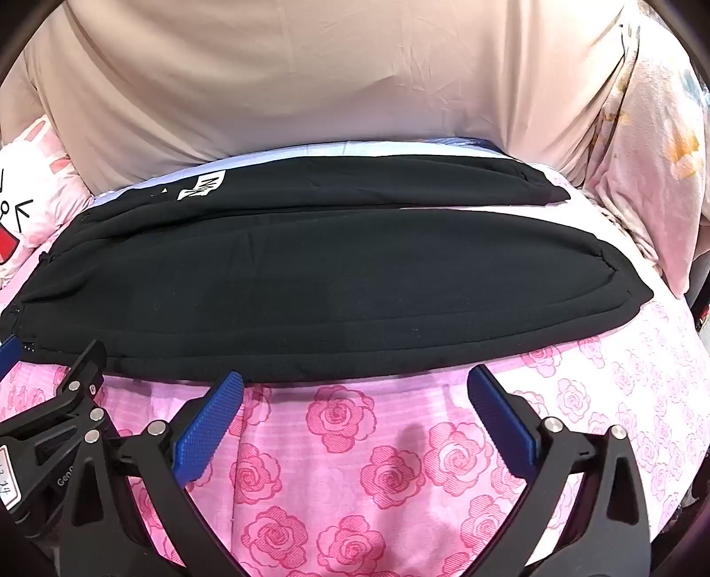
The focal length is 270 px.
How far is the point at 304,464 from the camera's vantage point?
0.12m

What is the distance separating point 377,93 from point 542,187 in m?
0.33

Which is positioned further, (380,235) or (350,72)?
(350,72)

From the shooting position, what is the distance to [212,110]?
38.0 cm

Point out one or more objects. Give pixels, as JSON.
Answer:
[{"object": "pale floral fabric", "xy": [657, 147]}]

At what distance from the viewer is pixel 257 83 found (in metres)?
0.35

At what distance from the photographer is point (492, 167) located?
1.270 feet

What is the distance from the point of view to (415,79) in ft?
1.26

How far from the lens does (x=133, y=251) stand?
0.791ft

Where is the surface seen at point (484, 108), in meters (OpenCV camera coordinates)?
(0.265, -0.364, 0.417)

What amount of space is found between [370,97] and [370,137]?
0.10 metres

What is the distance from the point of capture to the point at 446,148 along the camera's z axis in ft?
1.53

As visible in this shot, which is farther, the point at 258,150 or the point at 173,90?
the point at 258,150

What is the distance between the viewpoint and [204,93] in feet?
1.12

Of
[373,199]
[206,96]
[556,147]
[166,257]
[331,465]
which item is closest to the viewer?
[331,465]

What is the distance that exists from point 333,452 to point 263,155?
20.06 inches

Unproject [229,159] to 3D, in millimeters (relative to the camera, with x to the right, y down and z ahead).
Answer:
(-261, -272, 482)

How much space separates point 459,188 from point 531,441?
33.0cm
